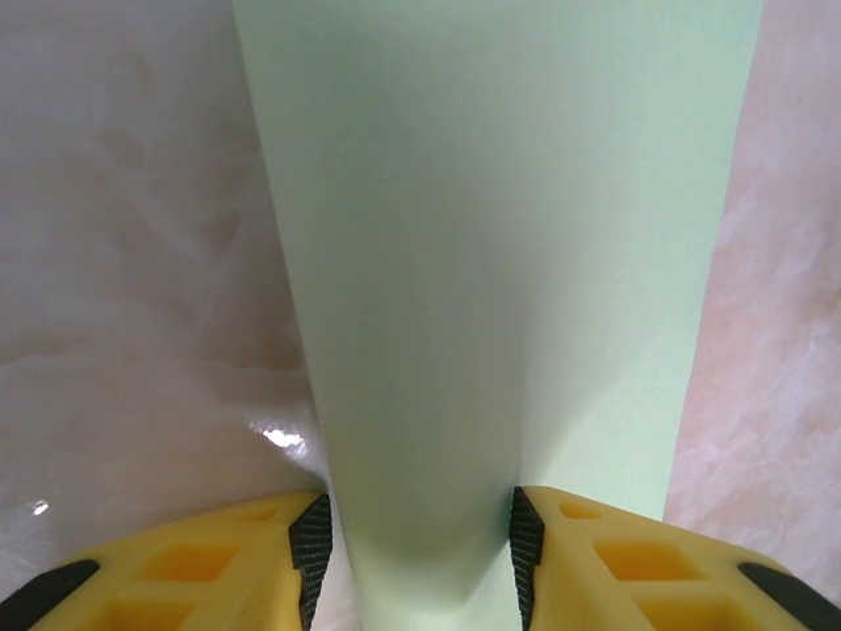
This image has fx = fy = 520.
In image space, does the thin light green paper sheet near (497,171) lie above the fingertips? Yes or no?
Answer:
Yes
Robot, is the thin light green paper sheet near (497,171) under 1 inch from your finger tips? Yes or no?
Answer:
No
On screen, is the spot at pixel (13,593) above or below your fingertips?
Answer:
Below
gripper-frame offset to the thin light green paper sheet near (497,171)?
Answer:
1.2 cm right / 5.8 cm up / 1.2 cm forward
